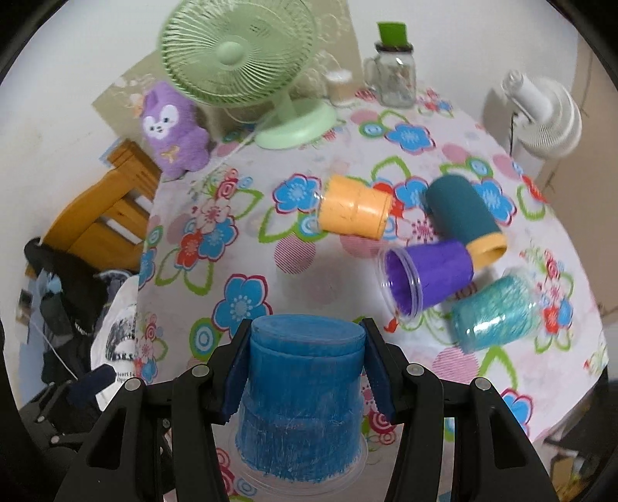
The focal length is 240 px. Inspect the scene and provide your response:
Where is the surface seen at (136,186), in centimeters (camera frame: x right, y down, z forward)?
(-44.7, -20.4, 48.2)

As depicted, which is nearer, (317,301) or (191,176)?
(317,301)

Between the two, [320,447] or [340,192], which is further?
[340,192]

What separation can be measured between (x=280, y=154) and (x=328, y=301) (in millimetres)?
283

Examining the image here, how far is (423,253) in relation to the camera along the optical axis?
0.187 meters

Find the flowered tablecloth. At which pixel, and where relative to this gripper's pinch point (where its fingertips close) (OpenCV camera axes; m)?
[240,247], offset (-0.095, -0.060, 0.196)

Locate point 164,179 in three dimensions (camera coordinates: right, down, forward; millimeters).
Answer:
(-353, -210, 485)

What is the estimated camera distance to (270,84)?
261mm

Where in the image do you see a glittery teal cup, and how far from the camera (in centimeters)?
(494, 315), 15.3 centimeters

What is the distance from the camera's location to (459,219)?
208mm

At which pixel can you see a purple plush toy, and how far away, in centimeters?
[174,131], 36.5 centimeters

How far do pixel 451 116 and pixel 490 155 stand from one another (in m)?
0.127

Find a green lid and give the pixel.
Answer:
[393, 34]

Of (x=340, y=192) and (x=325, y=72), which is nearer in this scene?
(x=340, y=192)

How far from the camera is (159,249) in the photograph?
0.377 meters

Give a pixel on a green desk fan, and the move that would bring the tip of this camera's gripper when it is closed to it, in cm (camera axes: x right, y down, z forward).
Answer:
[247, 66], offset (-7.7, -29.1, 9.0)

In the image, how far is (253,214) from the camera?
1.133ft

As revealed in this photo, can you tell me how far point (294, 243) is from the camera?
30.4 cm

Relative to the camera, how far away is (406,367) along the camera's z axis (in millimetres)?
76

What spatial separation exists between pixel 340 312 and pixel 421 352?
0.097m

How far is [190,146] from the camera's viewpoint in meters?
0.400

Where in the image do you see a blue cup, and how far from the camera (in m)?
(301, 390), 0.078 m

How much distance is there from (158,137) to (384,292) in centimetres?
49.6
